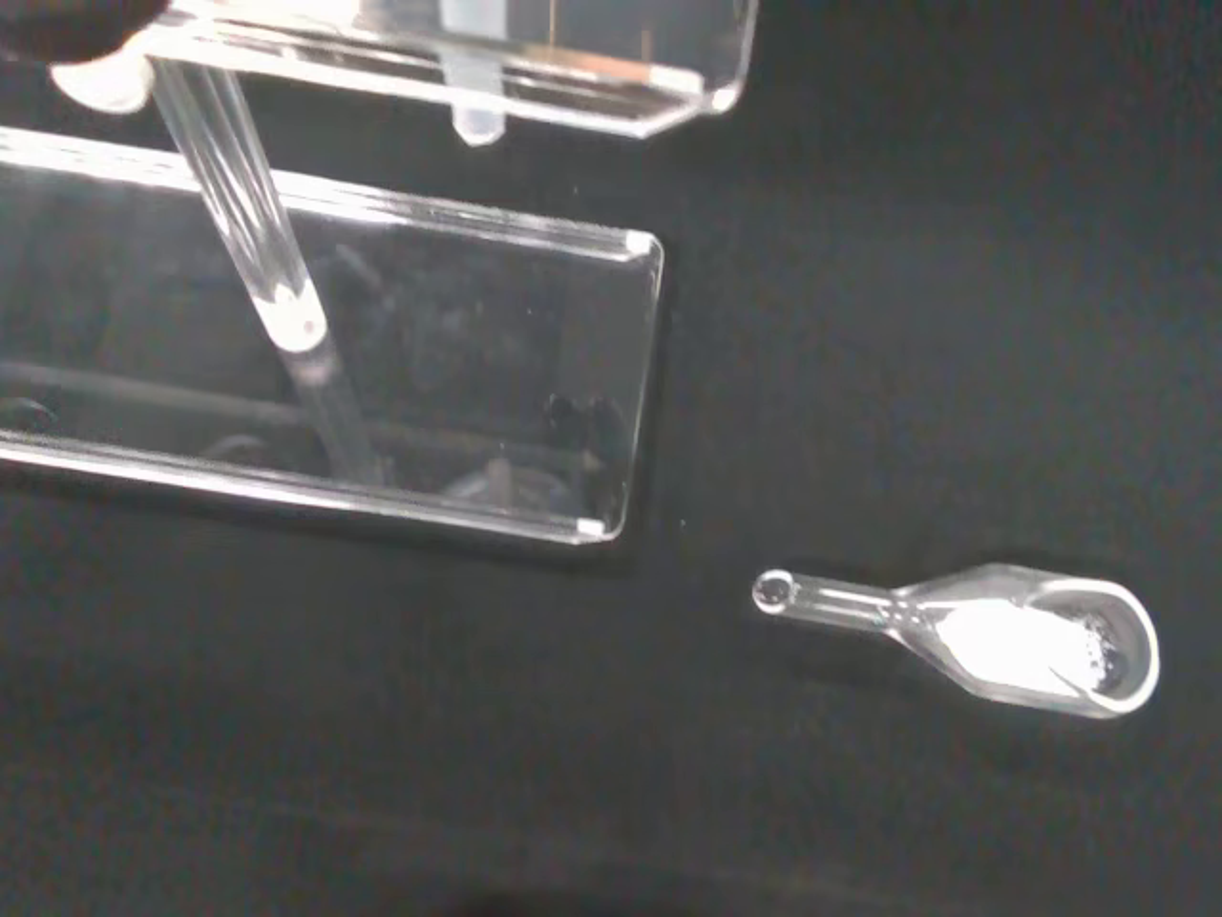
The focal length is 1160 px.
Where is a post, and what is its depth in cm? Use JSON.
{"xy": [239, 201], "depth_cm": 26.2}
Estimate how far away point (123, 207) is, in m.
0.35
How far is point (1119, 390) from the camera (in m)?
0.35
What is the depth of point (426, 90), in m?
0.16
